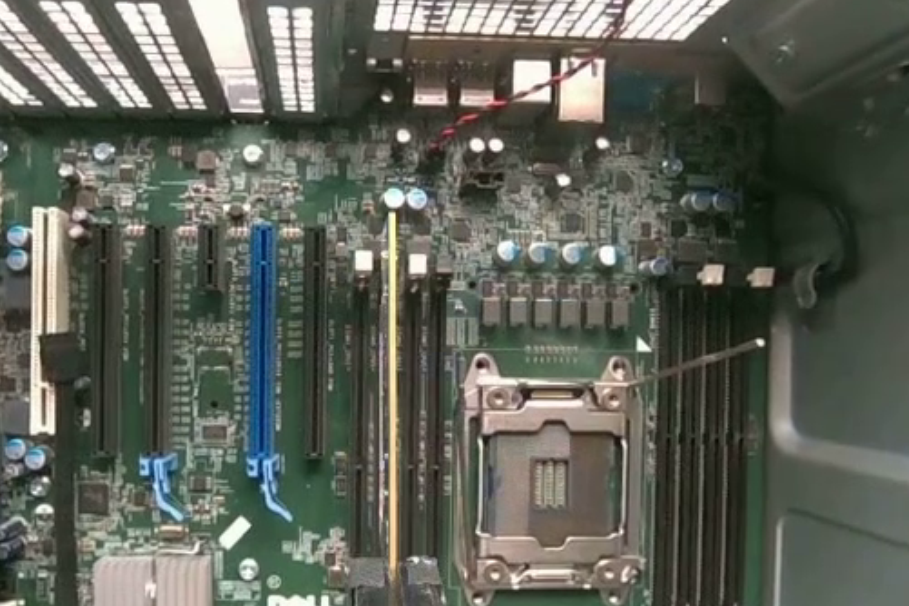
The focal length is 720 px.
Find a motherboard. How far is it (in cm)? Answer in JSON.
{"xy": [369, 338], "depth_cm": 28.4}
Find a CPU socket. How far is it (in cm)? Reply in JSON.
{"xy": [550, 478], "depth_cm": 28.7}
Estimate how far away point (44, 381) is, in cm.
26.7
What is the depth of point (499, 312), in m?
0.283
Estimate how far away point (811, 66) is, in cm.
22.2
